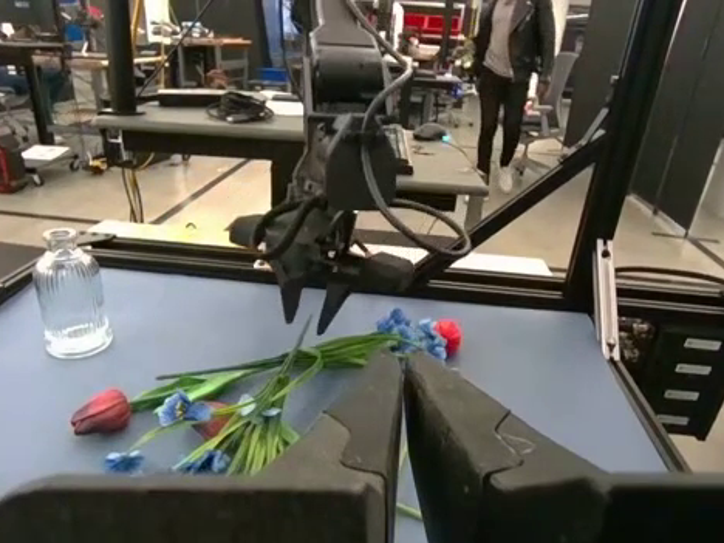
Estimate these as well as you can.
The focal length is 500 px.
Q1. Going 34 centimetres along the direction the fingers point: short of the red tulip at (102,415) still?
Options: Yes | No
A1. No

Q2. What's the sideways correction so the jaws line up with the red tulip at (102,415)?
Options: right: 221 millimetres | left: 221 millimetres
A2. left: 221 millimetres

